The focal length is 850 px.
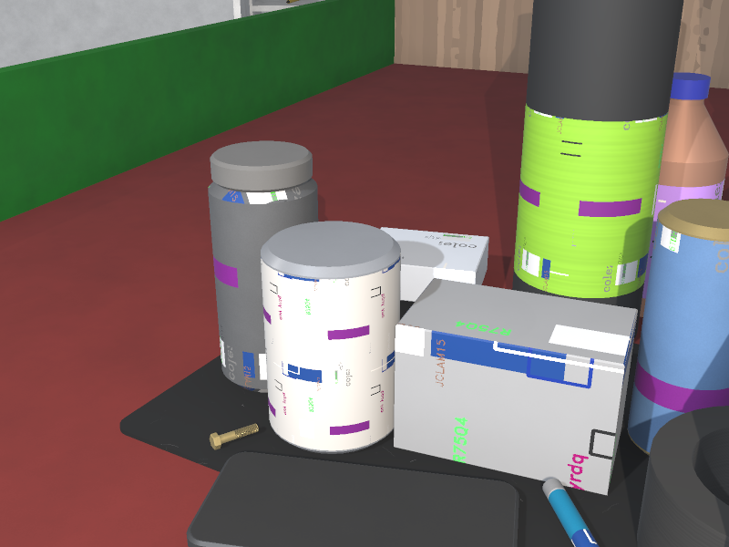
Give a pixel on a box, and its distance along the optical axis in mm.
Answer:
[514,381], 423 mm

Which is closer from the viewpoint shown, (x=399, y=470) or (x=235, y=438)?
(x=399, y=470)

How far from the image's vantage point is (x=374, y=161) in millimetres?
995

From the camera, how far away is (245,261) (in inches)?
18.90

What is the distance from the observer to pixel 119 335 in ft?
1.952

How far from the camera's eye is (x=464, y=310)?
45.2cm

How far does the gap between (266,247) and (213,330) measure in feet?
0.578

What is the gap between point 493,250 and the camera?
0.741m

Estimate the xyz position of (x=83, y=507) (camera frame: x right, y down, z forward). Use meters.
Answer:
(-0.140, 0.117, 0.426)

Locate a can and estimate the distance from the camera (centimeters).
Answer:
(331, 334), 42.8 centimeters

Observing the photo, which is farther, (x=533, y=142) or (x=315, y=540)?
(x=533, y=142)

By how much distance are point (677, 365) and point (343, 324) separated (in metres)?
0.168

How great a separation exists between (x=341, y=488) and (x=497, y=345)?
0.105 metres

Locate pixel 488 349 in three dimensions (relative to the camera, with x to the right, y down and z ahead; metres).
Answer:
(0.062, 0.038, 0.422)

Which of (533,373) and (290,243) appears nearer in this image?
(533,373)

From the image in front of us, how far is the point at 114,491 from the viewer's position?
43.7 centimetres

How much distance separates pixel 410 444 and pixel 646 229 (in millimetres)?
214

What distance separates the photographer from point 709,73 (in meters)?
1.385

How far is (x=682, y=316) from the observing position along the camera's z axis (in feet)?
1.369

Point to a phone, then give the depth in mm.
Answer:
(350,507), 409 mm

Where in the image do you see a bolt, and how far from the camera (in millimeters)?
[231, 436], 469 millimeters
